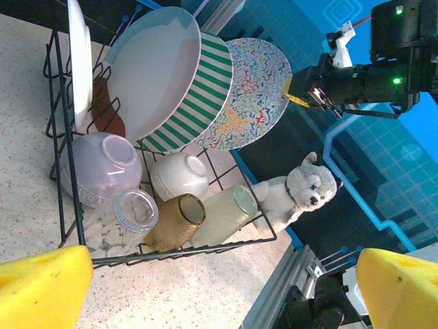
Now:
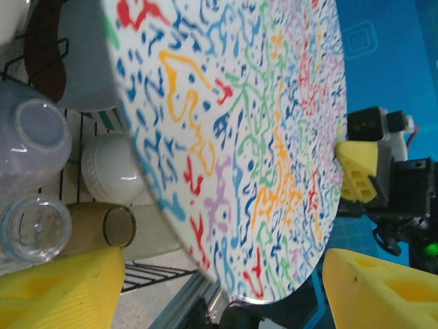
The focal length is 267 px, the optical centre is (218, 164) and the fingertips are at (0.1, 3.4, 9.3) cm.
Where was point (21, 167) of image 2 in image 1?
[115, 179]
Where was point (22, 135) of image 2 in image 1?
[110, 157]
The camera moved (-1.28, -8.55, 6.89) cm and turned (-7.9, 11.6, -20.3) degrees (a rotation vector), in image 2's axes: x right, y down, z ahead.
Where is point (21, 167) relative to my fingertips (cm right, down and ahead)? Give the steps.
In image 1: (115, 179)
Lens distortion: small
With the camera's turn undone = (115, 179) rotated by (7.9, -11.6, 20.3) degrees = (54, 91)
Parallax in y = 91 - 167 = -76 px
Pixels from centre = 91 - 164 = -73 px
Depth = (focal length * move down - pixels from centre * move ahead) / parallax = (267 * (-8.55) - (-73) * 6.89) / (-76) = (-2282.85 - (-502.97)) / (-76) = -1779.88 / (-76) = 23.4 cm
Right of the camera ~ -17.5 cm
Down from the camera ~ 0.3 cm
From the fingertips = (right, down, depth) - fingertips = (-17.5, 0.3, 23.4) - (0.1, 3.4, 9.3) = (-17.6, -3.1, 14.1) cm
Is that point where the fingertips would close? no
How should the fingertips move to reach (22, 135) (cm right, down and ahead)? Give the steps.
In image 1: (110, 157)
Lens distortion: small
With the camera's turn undone = (110, 157) rotated by (7.9, -11.6, 20.3) degrees = (56, 65)
Parallax in y = 65 - 135 = -70 px
Pixels from centre = 65 - 164 = -99 px
Depth = (focal length * move down - pixels from centre * move ahead) / parallax = (267 * (-8.55) - (-99) * 6.89) / (-70) = (-2282.85 - (-682.11)) / (-70) = -1600.74 / (-70) = 22.9 cm
Right of the camera ~ -17.0 cm
Down from the camera ~ -2.5 cm
From the fingertips = (right, down, depth) - fingertips = (-17.0, -2.5, 22.9) - (0.1, 3.4, 9.3) = (-17.1, -5.9, 13.6) cm
Is that point where the fingertips would close? no
